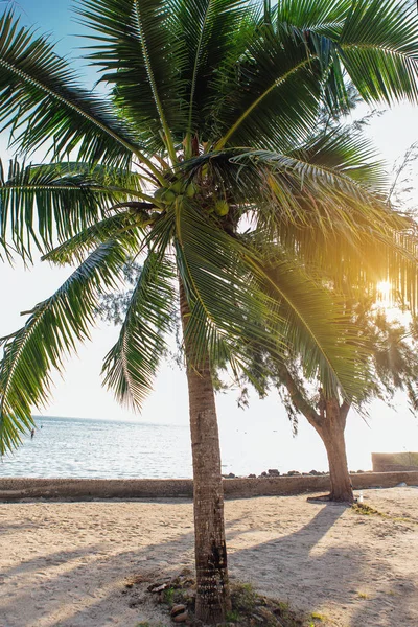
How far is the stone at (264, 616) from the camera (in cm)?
429.5
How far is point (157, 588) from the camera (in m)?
4.996
